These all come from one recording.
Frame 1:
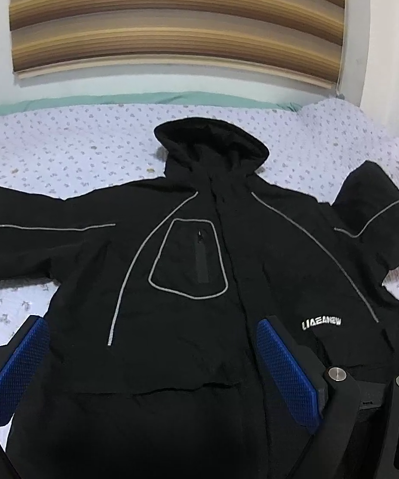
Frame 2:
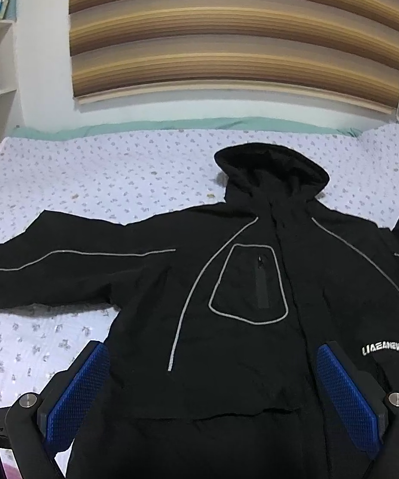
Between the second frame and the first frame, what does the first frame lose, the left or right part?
left

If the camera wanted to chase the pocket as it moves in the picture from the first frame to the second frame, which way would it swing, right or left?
right

